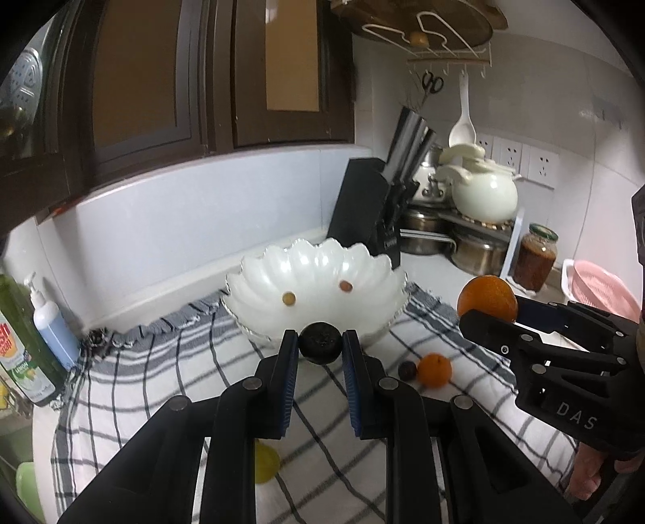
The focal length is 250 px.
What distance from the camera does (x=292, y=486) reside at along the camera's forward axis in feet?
0.57

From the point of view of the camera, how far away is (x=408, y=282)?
470mm

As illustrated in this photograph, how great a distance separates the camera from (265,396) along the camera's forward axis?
71 mm

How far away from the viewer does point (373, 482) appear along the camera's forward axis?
0.18 meters

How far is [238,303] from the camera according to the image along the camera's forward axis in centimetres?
36.1

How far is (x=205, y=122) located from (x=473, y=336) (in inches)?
22.15

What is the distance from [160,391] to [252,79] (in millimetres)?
590

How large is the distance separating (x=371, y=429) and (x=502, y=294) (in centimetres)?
12.1

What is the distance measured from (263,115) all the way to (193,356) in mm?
487

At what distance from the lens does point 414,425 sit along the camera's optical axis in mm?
53

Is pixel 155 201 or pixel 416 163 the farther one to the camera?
pixel 416 163

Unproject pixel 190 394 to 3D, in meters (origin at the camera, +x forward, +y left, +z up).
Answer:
(0.265, 0.170, -0.157)

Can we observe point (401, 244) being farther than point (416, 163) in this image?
Yes

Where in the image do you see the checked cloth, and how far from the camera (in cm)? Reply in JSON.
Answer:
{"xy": [169, 375], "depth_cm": 28.7}

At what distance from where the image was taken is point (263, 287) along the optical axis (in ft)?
1.43

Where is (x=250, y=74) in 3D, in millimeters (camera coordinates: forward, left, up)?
(378, 146, 418)

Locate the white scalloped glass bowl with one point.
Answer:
(258, 294)

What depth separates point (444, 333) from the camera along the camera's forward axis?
1.155 ft

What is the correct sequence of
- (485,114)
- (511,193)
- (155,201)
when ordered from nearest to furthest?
(155,201) → (511,193) → (485,114)
